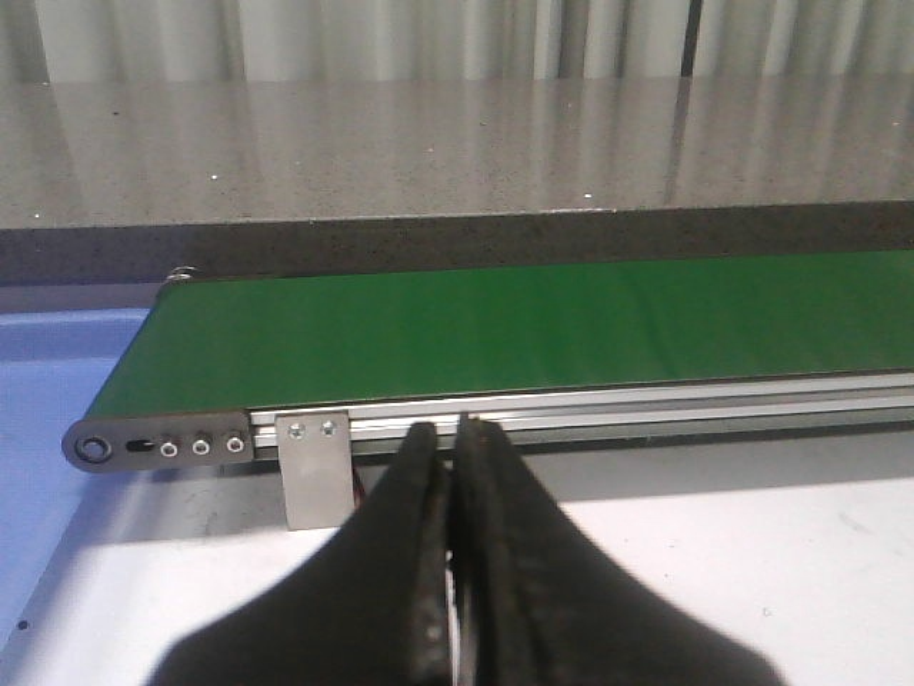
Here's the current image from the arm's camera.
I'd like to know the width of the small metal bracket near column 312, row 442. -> 3.4 cm
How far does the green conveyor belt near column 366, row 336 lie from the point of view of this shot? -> 38.8 cm
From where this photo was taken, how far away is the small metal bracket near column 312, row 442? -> 33.1 cm
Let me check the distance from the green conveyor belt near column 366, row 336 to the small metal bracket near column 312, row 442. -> 7.6 cm
